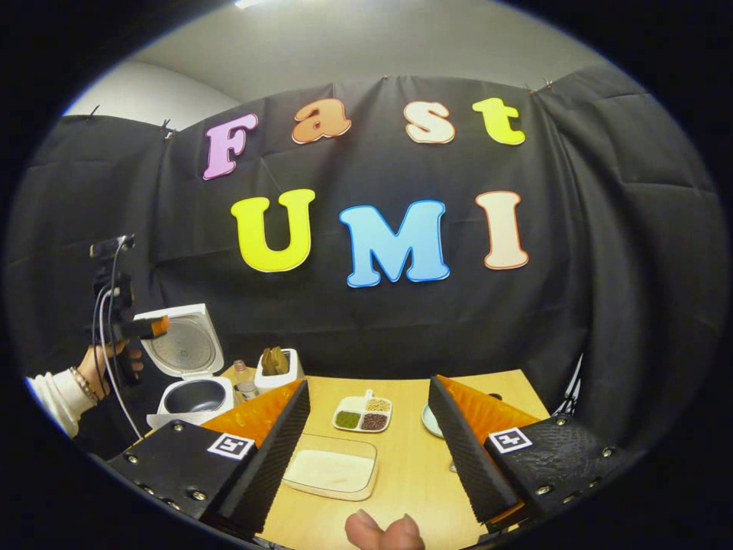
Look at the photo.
I want to know how far the spot at pixel x=500, y=305 is from the camera. Measure in millimeters. Tell me briefly. -> The depth is 776 mm.
depth check: the small bottle at x=242, y=374 beyond the spot at pixel x=446, y=106? True or false? -> false
i need the depth for the cooker at x=191, y=394
Measure in millimeters. Tell me briefly. -> Roughly 494 mm from the viewpoint.
